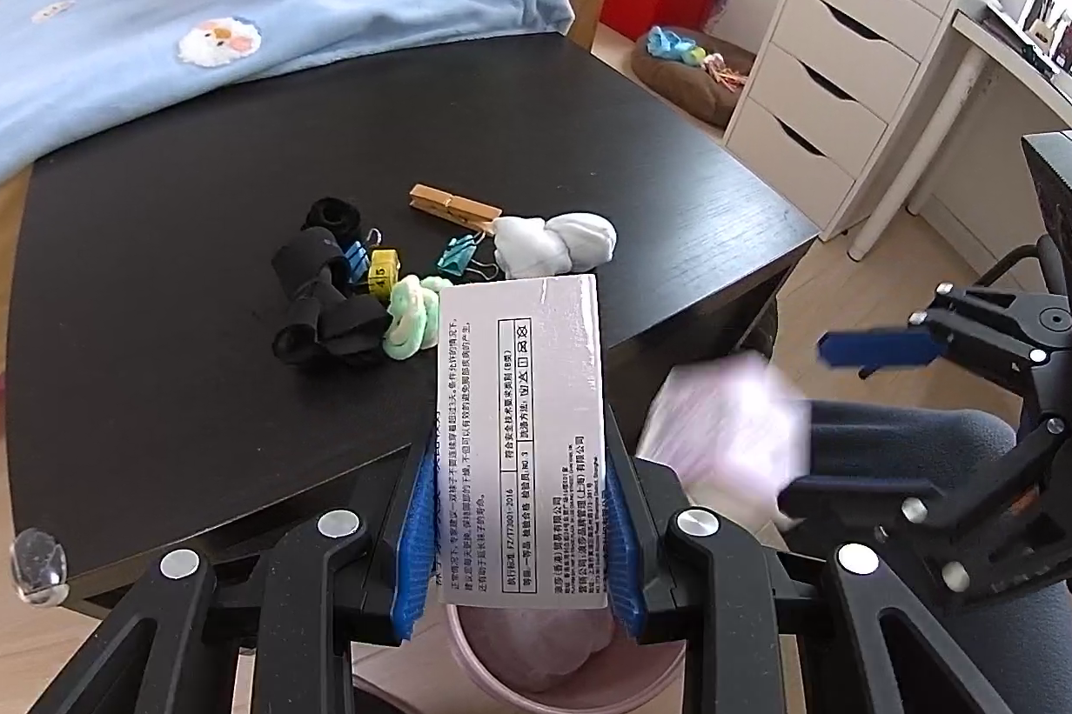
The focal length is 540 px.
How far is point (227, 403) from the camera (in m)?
0.23
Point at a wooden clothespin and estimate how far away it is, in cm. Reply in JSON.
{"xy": [469, 215], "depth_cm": 33.3}
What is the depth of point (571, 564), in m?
0.09
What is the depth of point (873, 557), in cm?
6.3
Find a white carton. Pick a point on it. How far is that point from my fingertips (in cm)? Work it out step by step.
Where the fingertips would meet: at (515, 430), depth ≈ 13.1 cm
White carton: at (522, 470), depth ≈ 9.6 cm
Ahead = object depth - fingertip depth = 9.6 - 13.1 = -3.5 cm
Right of the fingertips ≈ 0.1 cm
Down from the fingertips ≈ -0.2 cm
Distance = sqrt(ahead^2 + right^2 + down^2) = sqrt((-3.5)^2 + 0.1^2 + (-0.2)^2) = 3.5 cm
